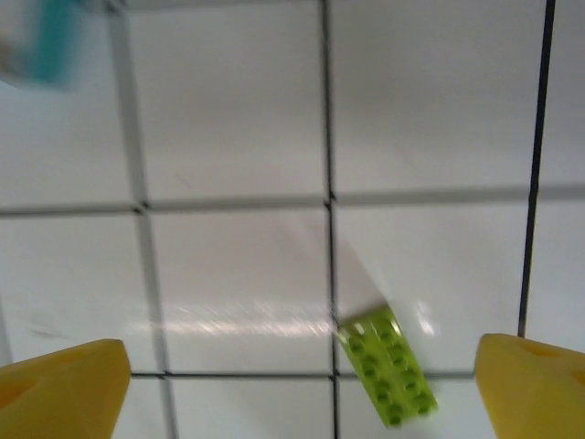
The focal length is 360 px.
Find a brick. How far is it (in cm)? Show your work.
Position in the image: (388, 366)
Edges: (358, 311), (412, 418)
Size in pixels = sqrt((412 - 358)^2 + (418 - 311)^2) = 120 px
True size: about 6.5 cm
Distance from the camera = focal length * true size / size in pixels = 360 * 6.5 / 120 = 19.5 cm
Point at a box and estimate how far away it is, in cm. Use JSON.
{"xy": [54, 41], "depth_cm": 17.1}
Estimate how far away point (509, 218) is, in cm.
17.9
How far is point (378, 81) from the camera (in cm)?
16.9
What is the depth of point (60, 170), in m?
0.189
